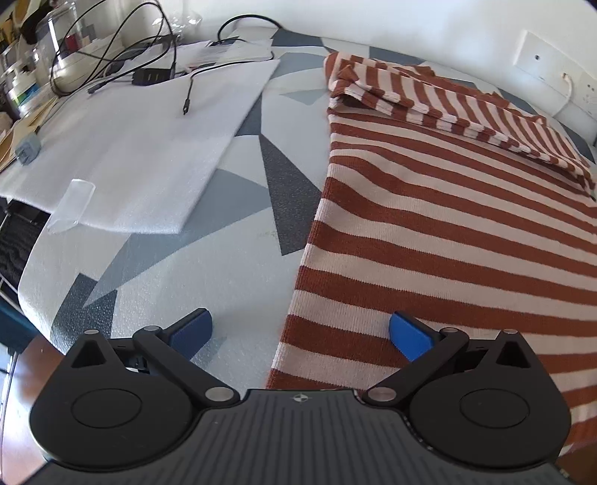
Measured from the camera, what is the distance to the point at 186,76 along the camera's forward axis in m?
0.33

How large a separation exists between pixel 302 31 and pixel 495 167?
17.39 inches

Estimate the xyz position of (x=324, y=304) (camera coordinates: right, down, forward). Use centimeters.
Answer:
(1.4, 3.3, 15.6)

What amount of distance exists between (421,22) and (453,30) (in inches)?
2.48

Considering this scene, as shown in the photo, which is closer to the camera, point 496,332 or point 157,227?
point 496,332

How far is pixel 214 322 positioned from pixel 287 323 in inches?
1.69

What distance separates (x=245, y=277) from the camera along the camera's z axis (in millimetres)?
169

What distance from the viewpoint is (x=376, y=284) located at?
0.16 meters

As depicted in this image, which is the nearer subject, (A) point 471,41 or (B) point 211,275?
(B) point 211,275

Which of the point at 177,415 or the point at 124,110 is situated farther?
the point at 124,110

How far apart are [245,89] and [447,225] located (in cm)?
27.9

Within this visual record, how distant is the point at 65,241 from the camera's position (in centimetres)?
18.9

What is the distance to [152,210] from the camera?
7.88 inches

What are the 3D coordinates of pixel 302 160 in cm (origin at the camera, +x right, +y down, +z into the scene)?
(0.2, -7.2, 22.4)

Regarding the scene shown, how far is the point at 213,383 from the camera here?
6.5 centimetres

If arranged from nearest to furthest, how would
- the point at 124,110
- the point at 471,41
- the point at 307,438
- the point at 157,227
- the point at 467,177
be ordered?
the point at 307,438 → the point at 157,227 → the point at 467,177 → the point at 124,110 → the point at 471,41

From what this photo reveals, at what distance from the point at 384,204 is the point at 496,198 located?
0.12 meters

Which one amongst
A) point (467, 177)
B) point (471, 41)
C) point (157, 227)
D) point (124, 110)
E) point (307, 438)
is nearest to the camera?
point (307, 438)

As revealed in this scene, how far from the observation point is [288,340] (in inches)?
5.71

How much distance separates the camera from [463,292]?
6.33 inches

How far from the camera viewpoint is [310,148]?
0.766ft

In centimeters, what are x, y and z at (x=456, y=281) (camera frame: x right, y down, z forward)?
(10.6, 2.4, 16.5)

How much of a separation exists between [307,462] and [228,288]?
0.437ft
